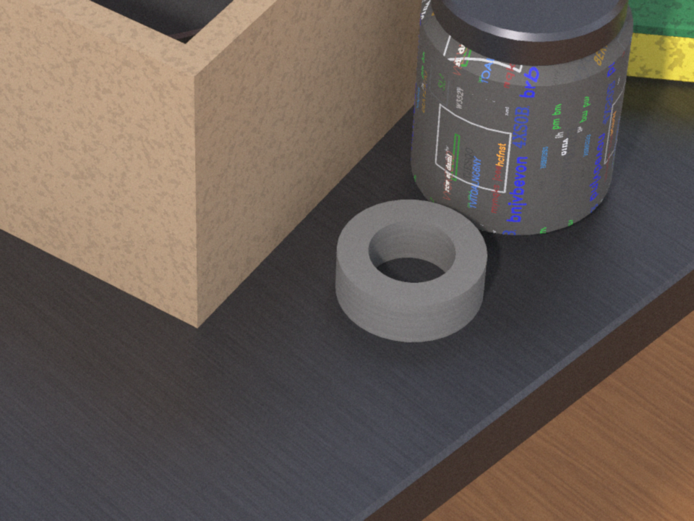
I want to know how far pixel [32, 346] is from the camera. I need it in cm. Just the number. 91.1
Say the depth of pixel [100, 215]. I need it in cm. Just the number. 91.2
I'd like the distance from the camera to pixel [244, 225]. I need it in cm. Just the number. 91.8
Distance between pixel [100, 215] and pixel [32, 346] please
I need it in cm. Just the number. 5.3
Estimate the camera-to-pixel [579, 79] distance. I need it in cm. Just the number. 90.2
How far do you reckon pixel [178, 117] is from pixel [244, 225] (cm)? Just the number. 7.7
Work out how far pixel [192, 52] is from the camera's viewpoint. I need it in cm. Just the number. 84.4
